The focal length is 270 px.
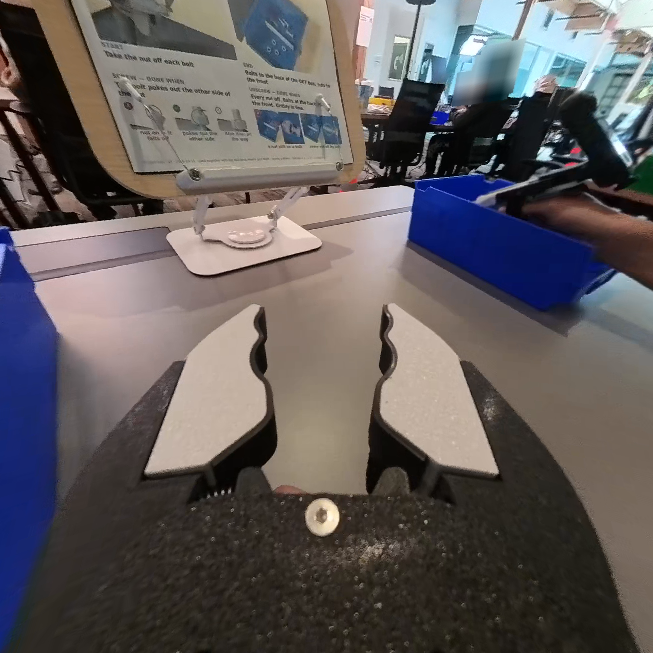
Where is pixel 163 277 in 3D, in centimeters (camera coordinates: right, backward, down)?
(-22.2, -37.3, -6.7)

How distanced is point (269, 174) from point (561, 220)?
1.273 feet

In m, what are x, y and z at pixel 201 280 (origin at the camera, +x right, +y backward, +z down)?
(-0.171, -0.374, -0.063)

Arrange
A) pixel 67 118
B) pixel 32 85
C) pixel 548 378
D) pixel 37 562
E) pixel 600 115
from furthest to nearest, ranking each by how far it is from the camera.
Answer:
1. pixel 67 118
2. pixel 32 85
3. pixel 600 115
4. pixel 548 378
5. pixel 37 562

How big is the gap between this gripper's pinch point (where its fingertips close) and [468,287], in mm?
356

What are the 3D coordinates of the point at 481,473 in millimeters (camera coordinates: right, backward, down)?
(34, -60, 32)

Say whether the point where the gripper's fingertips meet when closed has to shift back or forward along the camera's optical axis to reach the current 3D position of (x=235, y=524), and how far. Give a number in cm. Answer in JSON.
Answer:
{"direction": "back", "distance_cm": 9.5}

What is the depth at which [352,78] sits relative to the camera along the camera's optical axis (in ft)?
1.286

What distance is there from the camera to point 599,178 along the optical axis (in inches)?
13.60

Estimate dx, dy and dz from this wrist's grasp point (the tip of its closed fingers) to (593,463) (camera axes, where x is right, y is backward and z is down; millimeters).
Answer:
(219, -81, 121)

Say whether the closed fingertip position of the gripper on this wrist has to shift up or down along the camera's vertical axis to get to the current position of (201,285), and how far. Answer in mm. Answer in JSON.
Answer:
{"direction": "up", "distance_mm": 46}

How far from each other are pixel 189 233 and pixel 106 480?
0.490m

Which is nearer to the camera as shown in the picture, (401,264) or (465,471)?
(465,471)

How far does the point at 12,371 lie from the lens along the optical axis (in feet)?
0.534

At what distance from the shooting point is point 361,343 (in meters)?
0.308

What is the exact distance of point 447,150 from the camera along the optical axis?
11.120ft

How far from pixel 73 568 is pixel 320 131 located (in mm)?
449

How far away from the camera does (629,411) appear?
267 millimetres

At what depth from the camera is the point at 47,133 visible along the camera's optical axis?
3.778 ft

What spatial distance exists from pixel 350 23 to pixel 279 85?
246.62 inches

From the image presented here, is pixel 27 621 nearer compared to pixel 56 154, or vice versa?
pixel 27 621

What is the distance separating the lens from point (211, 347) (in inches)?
3.80

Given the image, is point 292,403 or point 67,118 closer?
point 292,403

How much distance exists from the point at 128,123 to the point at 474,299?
451mm

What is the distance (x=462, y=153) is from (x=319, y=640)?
4135 mm

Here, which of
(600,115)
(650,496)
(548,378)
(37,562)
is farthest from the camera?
(600,115)

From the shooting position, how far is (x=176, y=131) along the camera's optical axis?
0.925 feet
